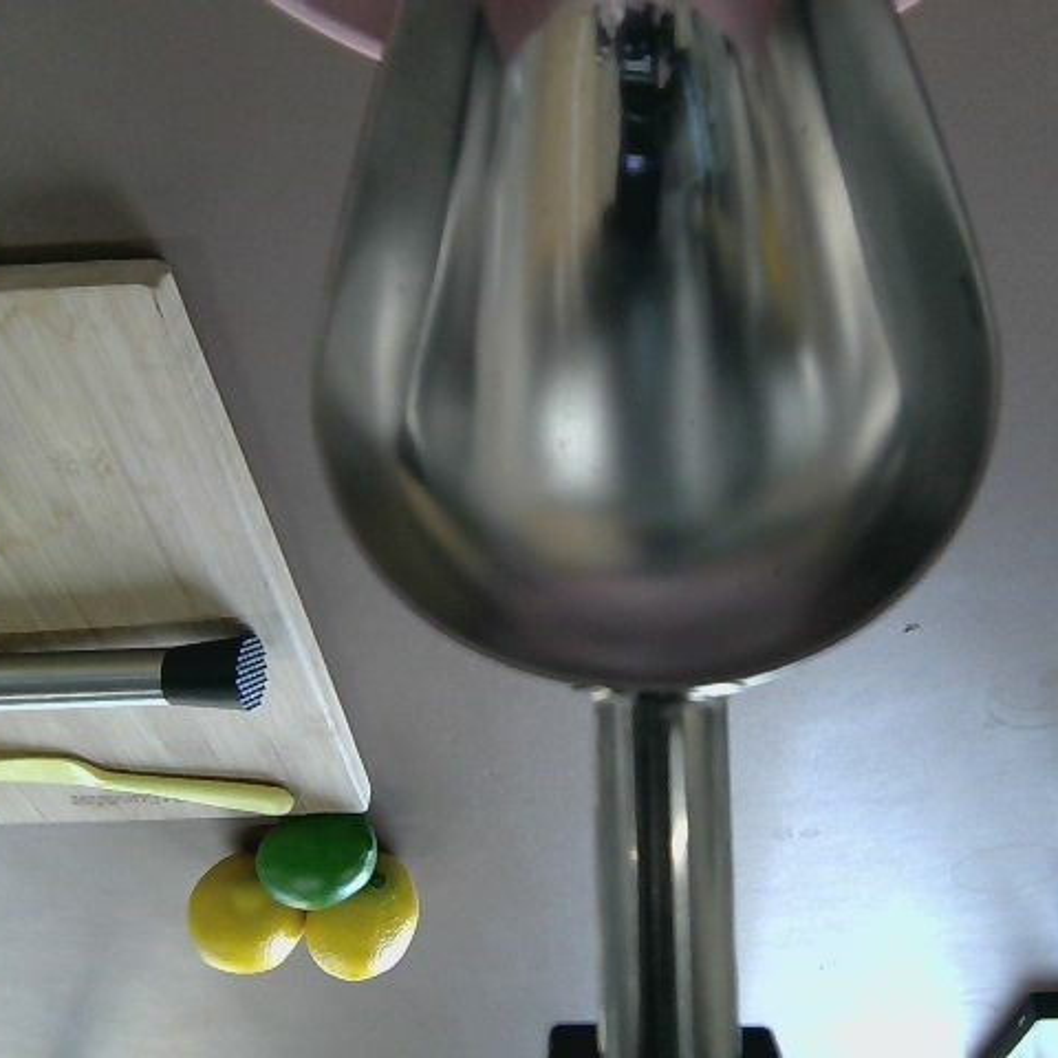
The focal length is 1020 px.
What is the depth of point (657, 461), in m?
0.117
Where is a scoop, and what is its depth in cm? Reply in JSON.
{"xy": [655, 391], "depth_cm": 11.7}
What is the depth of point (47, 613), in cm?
42.9
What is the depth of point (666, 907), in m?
0.108
